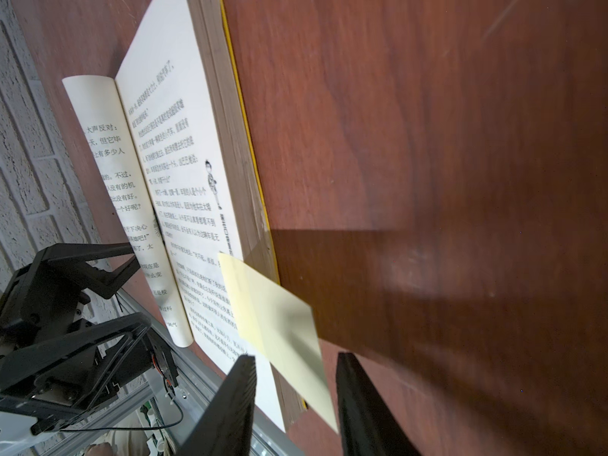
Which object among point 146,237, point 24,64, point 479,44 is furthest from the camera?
point 24,64

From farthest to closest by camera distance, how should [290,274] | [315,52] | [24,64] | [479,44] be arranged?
[24,64], [290,274], [315,52], [479,44]

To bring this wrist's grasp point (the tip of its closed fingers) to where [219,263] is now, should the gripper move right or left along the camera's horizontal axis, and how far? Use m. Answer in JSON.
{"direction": "left", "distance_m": 0.049}

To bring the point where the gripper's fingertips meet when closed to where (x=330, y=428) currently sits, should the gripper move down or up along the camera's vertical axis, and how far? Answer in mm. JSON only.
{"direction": "down", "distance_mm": 55}

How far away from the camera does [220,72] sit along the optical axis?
4.12 inches

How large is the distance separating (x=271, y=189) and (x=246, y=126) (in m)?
0.028

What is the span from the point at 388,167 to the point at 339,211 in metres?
0.024

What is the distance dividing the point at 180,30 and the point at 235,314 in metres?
0.137

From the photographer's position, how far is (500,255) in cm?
6.6

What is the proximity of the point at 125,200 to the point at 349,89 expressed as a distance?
7.77 inches

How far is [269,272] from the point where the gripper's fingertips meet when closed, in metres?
0.048

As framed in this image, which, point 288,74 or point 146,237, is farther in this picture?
point 146,237

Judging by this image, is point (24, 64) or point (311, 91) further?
point (24, 64)

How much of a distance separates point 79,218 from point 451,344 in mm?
812

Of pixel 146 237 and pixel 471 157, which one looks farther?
pixel 146 237

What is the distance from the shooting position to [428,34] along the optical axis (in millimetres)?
61

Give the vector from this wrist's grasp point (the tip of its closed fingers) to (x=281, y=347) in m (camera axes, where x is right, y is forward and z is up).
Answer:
(-0.010, 0.033, -0.007)

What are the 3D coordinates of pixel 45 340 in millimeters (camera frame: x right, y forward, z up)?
(-185, 179, -75)

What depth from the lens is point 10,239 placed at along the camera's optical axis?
0.540m

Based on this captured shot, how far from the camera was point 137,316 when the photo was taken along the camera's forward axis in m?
0.212

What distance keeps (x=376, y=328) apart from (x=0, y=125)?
83.6 centimetres

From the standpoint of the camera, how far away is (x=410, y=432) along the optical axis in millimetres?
105

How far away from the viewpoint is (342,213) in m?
0.094

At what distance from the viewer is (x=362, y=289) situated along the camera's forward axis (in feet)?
0.323

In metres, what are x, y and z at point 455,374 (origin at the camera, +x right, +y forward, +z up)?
(0.048, 0.084, -0.044)

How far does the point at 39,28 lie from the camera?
355 mm

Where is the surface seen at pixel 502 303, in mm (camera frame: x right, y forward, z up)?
(52, 69, -19)
